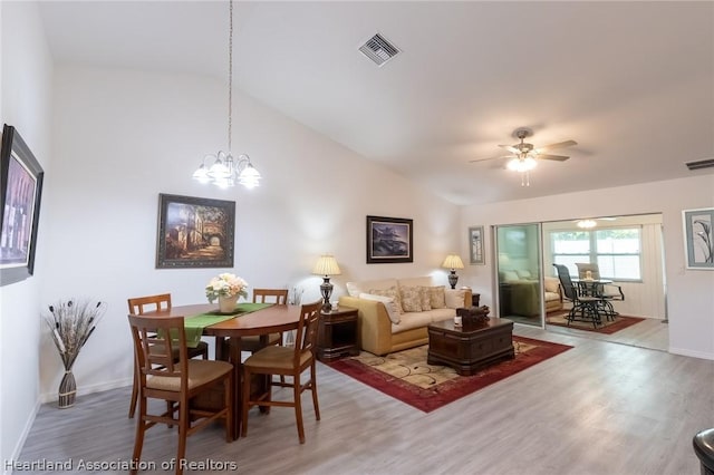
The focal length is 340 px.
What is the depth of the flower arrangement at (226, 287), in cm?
294.2
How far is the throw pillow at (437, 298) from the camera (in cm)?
544.9
